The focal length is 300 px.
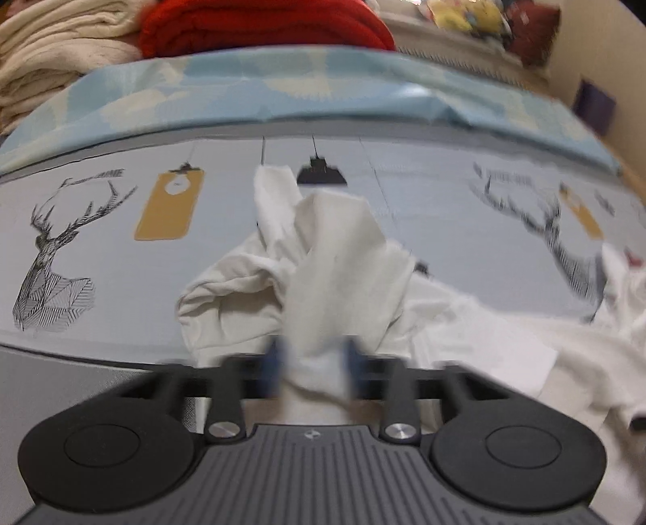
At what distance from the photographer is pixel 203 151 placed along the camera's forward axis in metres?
0.362

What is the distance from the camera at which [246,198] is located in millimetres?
306

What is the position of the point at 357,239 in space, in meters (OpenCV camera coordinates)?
(0.023, -0.017, 0.159)

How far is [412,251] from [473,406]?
0.227m

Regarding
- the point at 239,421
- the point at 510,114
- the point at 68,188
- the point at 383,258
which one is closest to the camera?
the point at 239,421

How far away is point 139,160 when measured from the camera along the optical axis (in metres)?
0.344

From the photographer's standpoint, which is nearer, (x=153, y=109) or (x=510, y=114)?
(x=153, y=109)

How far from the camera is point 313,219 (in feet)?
0.548

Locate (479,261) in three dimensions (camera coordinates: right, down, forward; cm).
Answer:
(16.8, -1.0, 27.6)

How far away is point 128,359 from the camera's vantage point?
0.620 ft

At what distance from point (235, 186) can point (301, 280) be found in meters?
0.211

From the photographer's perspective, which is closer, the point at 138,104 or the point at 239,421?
the point at 239,421

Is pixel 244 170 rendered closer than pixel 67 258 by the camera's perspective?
No

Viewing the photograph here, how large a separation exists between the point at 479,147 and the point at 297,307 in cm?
48.4

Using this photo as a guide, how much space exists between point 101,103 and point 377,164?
1.762 ft

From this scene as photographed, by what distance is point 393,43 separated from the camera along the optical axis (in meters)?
0.510

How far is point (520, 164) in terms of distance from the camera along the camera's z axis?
0.429 m

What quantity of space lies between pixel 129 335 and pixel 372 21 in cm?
67.4

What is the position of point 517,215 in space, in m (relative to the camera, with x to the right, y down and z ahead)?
(0.272, -0.076, 0.334)

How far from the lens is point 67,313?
20.3 cm

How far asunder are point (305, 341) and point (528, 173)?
0.520 meters

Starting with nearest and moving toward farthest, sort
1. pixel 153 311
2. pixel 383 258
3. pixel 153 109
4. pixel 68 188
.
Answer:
1. pixel 383 258
2. pixel 153 311
3. pixel 68 188
4. pixel 153 109

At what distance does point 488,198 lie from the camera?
0.349 m
